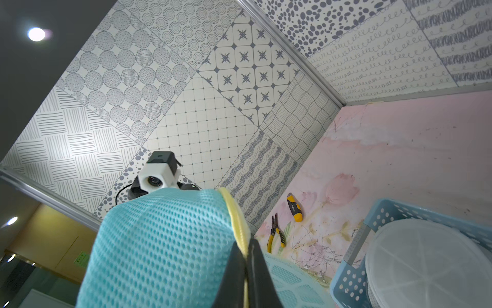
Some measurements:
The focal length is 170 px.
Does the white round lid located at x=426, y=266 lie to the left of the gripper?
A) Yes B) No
B)
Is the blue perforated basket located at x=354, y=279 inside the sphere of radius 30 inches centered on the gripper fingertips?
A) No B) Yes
B)
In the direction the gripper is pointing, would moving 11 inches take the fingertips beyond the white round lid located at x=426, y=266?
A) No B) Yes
B)
